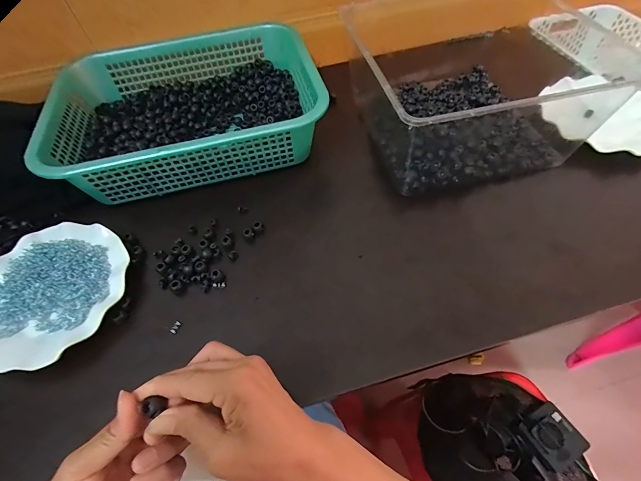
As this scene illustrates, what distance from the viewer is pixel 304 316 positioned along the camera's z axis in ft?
1.254

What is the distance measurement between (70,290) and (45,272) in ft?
0.137

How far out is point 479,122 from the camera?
19.69 inches

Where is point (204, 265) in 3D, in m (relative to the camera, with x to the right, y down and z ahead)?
(-0.144, 0.031, 0.408)

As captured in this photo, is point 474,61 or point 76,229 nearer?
point 76,229

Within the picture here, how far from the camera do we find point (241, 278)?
404 mm

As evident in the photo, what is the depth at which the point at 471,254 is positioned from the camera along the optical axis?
0.415 m

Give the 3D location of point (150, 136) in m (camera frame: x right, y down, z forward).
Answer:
(-0.257, -0.157, 0.495)

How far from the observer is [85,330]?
0.352 metres

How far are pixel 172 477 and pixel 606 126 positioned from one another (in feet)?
2.357

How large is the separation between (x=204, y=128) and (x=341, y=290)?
36.3 centimetres

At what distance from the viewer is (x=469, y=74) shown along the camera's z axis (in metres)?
0.594

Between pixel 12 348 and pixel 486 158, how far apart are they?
2.033ft

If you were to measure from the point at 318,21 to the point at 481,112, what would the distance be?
16.68 inches

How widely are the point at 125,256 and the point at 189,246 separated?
74mm

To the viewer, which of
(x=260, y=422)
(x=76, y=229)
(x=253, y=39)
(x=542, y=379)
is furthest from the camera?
(x=542, y=379)

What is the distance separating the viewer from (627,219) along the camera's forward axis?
439 mm

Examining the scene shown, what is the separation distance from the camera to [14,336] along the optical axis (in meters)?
0.364

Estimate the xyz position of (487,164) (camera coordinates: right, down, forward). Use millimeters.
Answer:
(236, -108, 463)

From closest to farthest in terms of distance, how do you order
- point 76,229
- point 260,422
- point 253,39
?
point 260,422
point 76,229
point 253,39

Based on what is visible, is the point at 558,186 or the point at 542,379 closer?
the point at 558,186

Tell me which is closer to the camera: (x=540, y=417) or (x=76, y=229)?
(x=76, y=229)

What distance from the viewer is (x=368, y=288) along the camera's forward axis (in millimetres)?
394
